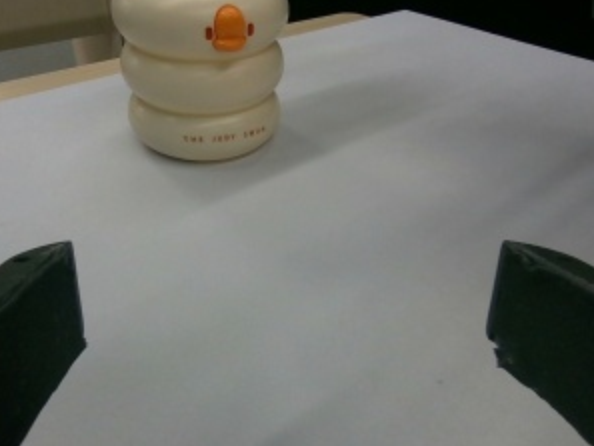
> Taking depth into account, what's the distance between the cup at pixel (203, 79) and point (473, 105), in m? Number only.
0.253
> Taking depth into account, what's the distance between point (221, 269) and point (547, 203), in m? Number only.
0.207
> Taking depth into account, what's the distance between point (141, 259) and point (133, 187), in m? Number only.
0.063
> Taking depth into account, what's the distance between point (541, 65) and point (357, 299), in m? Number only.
0.403
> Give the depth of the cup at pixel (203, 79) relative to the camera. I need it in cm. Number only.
23.8
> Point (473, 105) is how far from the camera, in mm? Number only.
389
